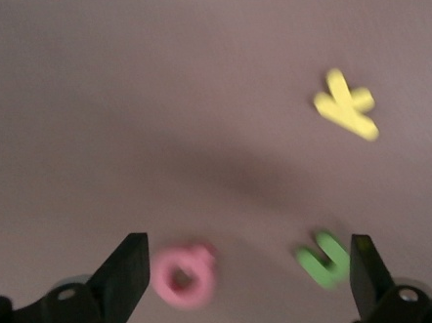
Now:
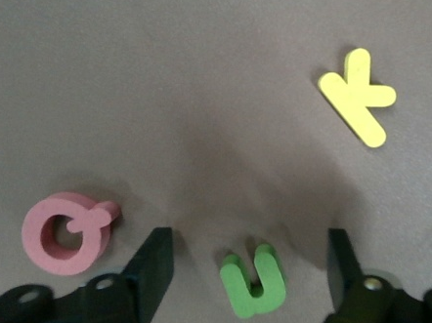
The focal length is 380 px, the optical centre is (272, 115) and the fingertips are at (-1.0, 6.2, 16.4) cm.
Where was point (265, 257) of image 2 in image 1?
[326, 240]
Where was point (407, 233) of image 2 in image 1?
[419, 186]
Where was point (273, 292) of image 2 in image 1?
[343, 264]
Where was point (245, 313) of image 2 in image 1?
[328, 284]
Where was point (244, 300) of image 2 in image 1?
[324, 275]
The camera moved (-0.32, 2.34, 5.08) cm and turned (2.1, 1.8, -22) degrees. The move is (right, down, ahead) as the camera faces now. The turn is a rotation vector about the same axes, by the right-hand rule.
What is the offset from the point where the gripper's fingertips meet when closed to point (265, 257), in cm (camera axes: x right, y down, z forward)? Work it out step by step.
Same point in image 1: (326, 240)
Lens distortion: small
Corrected for the turn = (326, 240) rotated by (-2.1, -1.8, 22) degrees = (261, 264)
Disparity in y = 264 - 257 = 7 px, too small to triangulate
Depth ~ 14.8 cm
Right of the camera = (x - centre x) * depth / focal length = (265 - 272) * 14.8 / 380 = -0.3 cm
Down from the camera = (y - centre y) * depth / focal length = (257 - 115) * 14.8 / 380 = 5.5 cm
Offset = (right, down, depth) - fingertips = (-0.3, 5.5, 14.8) - (-1.0, 6.2, 16.4) = (0.7, -0.7, -1.6) cm
Between the fingers? yes
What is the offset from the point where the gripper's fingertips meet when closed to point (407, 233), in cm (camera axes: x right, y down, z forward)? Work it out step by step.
Same point in image 1: (419, 186)
Lens distortion: small
Corrected for the turn = (419, 186) rotated by (-2.1, -1.8, 22) degrees = (367, 247)
Disparity in x = 367 - 407 = -40 px
Pixels from centre = 367 - 272 = 95 px
Depth = (focal length * move right - pixels from centre * move ahead) / disparity = (380 * (-0.32) - 95 * 5.08) / (-40) = (-121.6 - 482.6) / (-40) = -604.2 / (-40) = 15.1 cm
Right of the camera = (x - centre x) * depth / focal length = (407 - 272) * 15.1 / 380 = 5.4 cm
Down from the camera = (y - centre y) * depth / focal length = (233 - 115) * 15.1 / 380 = 4.7 cm
Offset = (right, down, depth) - fingertips = (5.4, 4.7, 15.1) - (-1.0, 6.2, 16.4) = (6.4, -1.5, -1.3) cm
Between the fingers? no
